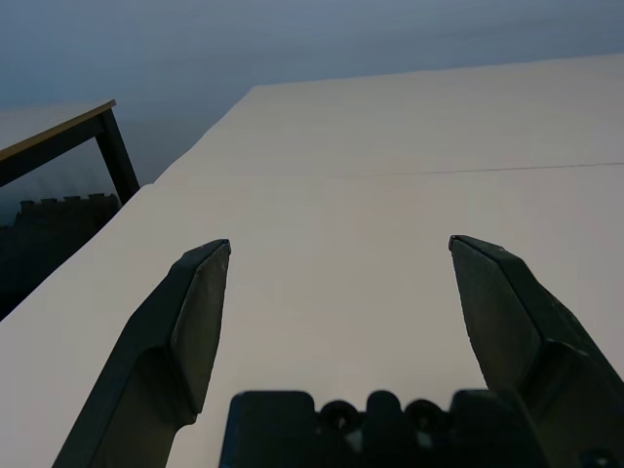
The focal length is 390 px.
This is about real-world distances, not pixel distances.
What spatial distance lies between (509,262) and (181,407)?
0.09 metres

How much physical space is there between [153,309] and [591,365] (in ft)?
0.30

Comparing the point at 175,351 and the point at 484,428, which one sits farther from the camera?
the point at 175,351

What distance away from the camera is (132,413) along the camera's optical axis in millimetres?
72

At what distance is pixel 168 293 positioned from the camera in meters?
0.09

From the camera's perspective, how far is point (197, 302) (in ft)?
0.33

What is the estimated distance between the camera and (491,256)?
10.2 cm

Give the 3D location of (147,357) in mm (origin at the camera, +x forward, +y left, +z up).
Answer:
(78, 34, -25)

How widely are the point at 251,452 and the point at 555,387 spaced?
0.06 metres

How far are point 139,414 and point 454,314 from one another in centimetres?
22.5

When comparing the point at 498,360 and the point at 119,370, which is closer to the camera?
the point at 119,370

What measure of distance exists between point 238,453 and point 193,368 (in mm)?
39

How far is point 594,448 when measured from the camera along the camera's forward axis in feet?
0.22

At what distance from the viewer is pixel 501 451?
0.05 meters

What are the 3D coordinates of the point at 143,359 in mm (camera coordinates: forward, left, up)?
(77, 34, -25)

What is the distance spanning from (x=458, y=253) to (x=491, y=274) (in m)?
0.02

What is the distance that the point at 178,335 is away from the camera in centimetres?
8.4

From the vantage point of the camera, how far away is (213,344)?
10.7 centimetres

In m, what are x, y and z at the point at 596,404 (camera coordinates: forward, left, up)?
(0.070, -0.052, -0.031)

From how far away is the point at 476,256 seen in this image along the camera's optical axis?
0.11 meters

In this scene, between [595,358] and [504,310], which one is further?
[504,310]
